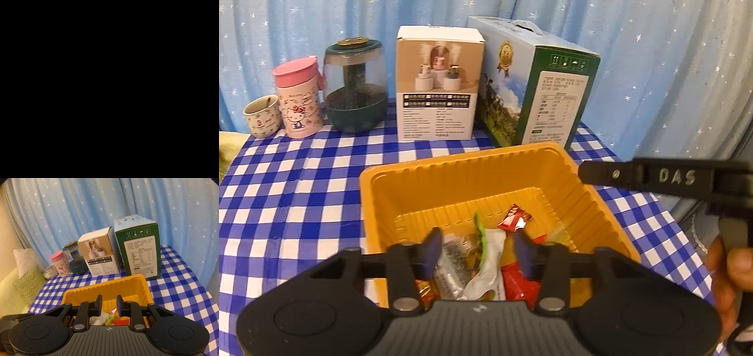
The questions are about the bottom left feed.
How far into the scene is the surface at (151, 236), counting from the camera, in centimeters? 26.2 cm
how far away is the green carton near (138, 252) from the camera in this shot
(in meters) 0.295 m
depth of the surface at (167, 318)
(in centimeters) 6.0 cm
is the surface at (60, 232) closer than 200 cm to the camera yes
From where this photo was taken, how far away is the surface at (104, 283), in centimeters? 31.3 cm
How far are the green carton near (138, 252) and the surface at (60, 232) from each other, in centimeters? 75.3 cm
